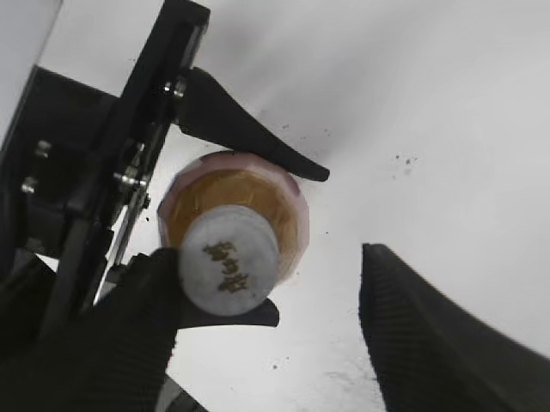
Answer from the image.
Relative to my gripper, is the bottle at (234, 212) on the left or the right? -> Left
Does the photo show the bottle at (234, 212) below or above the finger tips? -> Above
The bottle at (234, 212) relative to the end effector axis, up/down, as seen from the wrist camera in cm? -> Up by 1.9 centimetres
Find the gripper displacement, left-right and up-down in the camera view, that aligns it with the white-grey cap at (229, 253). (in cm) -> Left by 1.2 centimetres, up by 1.2 centimetres
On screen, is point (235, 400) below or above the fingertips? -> Below
